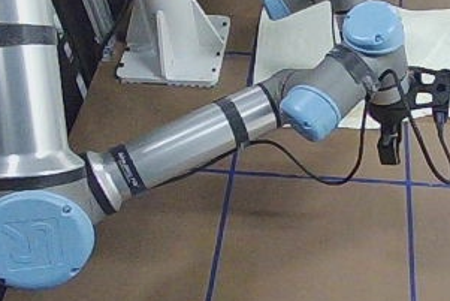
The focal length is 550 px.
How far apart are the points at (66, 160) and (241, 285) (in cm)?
54.5
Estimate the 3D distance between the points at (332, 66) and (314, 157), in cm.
56.7
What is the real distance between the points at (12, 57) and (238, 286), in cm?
63.6
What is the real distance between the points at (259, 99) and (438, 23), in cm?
91.7
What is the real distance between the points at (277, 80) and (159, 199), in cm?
50.5
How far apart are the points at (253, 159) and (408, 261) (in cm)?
42.2
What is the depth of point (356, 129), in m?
1.321
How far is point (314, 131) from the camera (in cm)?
71.3
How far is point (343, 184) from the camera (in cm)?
122.8
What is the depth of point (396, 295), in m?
1.079
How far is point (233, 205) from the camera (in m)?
1.197
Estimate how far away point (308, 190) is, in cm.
122.0
